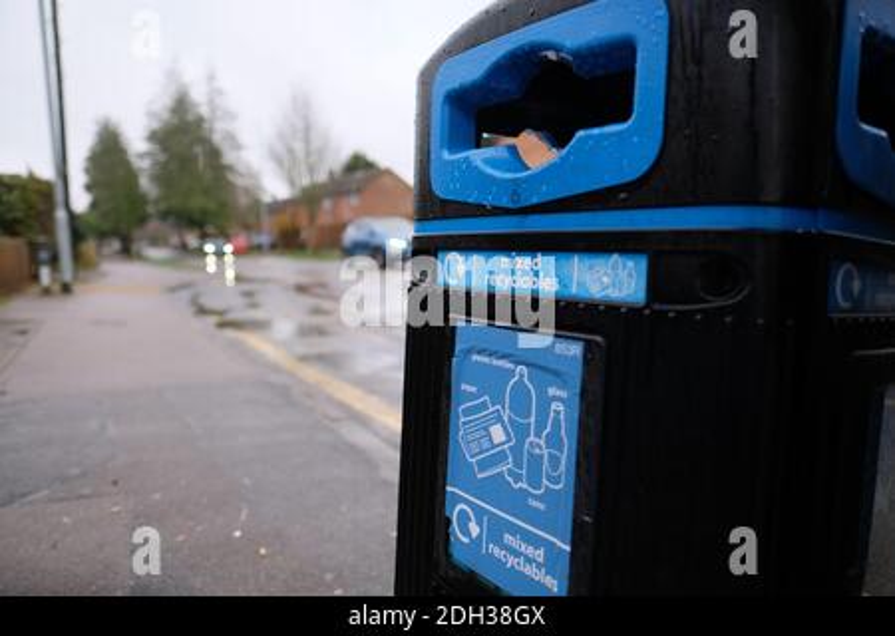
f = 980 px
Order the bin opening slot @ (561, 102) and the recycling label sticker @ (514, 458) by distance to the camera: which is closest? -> the recycling label sticker
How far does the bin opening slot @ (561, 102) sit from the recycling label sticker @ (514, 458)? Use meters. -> approx. 0.630 meters
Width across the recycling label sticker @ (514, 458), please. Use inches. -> approx. 7.3 inches
